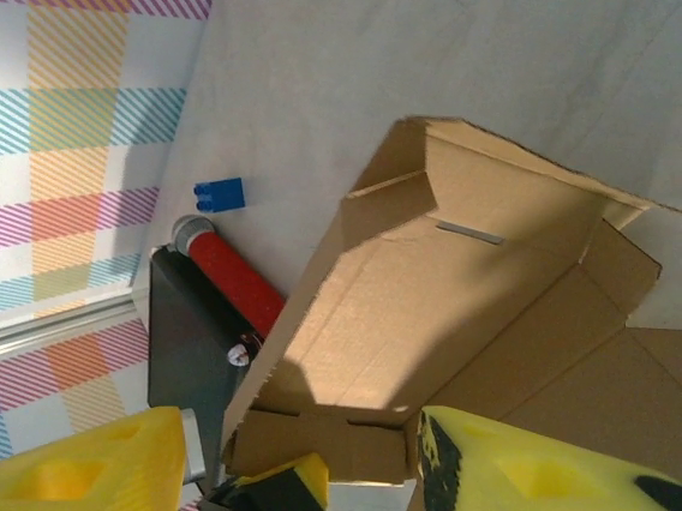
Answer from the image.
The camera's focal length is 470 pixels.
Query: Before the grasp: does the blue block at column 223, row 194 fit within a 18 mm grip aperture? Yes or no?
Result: no
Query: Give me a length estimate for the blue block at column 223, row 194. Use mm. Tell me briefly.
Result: It comes to about 47 mm.
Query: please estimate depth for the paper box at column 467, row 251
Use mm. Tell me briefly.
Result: 233 mm from the camera.
